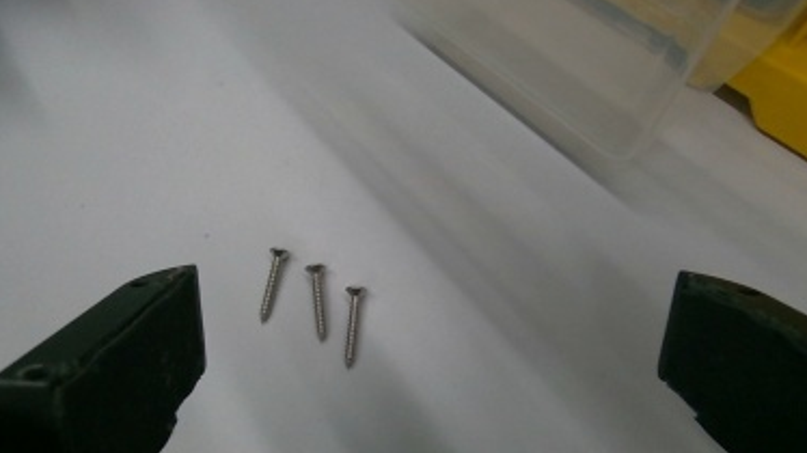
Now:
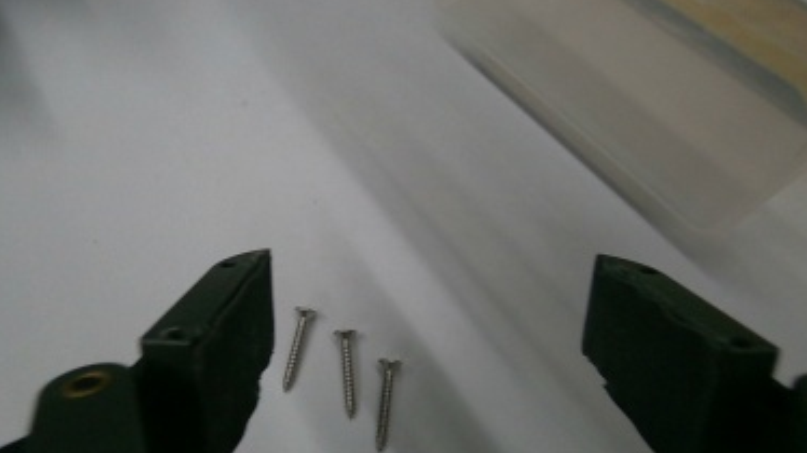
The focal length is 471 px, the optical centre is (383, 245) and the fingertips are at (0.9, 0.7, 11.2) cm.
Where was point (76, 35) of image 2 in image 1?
[61, 30]
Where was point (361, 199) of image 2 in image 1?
[328, 159]
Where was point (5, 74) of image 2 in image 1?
out of view
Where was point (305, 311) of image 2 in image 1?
[279, 251]
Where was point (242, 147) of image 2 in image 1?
[219, 121]
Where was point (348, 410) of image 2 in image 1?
[319, 335]
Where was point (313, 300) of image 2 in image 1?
[286, 244]
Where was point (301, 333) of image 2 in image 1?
[275, 271]
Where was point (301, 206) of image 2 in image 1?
[273, 167]
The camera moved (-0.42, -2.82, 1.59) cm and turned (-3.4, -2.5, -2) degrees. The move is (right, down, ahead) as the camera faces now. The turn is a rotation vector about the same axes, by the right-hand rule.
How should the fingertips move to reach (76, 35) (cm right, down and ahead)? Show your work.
Match in image 1: (61, 30)
Lens distortion: small
Corrected for the turn = (61, 30) rotated by (3.4, 2.5, 2) degrees = (89, -9)
Shift in y = -9 - 35 = -44 px
Pixels from centre = -9 - 245 = -254 px
Depth = (focal length * move down - pixels from centre * move ahead) / shift = (471 * (-2.82) - (-254) * 1.59) / (-44) = (-1328.22 - (-403.86)) / (-44) = -924.36 / (-44) = 21.0 cm
Right of the camera ~ -13.8 cm
Down from the camera ~ -9.5 cm
From the fingertips = (right, down, depth) - fingertips = (-13.8, -9.5, 21.0) - (0.9, 0.7, 11.2) = (-14.7, -10.2, 9.8) cm
Would the fingertips close on that exact spot? no
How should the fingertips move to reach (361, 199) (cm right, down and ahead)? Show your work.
Match in image 1: (328, 159)
Lens distortion: small
Corrected for the turn = (328, 159) rotated by (3.4, 2.5, 2) degrees = (352, 129)
Shift in y = 129 - 199 = -70 px
Pixels from centre = 129 - 245 = -116 px
Depth = (focal length * move down - pixels from centre * move ahead) / shift = (471 * (-2.82) - (-116) * 1.59) / (-70) = (-1328.22 - (-184.44)) / (-70) = -1143.78 / (-70) = 16.3 cm
Right of the camera = (x - centre x) * depth / focal length = (361 - 383) * 16.3 / 471 = -0.8 cm
Down from the camera = (y - centre y) * depth / focal length = (199 - 245) * 16.3 / 471 = -1.6 cm
From the fingertips = (right, down, depth) - fingertips = (-0.8, -1.6, 16.3) - (0.9, 0.7, 11.2) = (-1.7, -2.3, 5.1) cm
Would the fingertips close on that exact spot? no
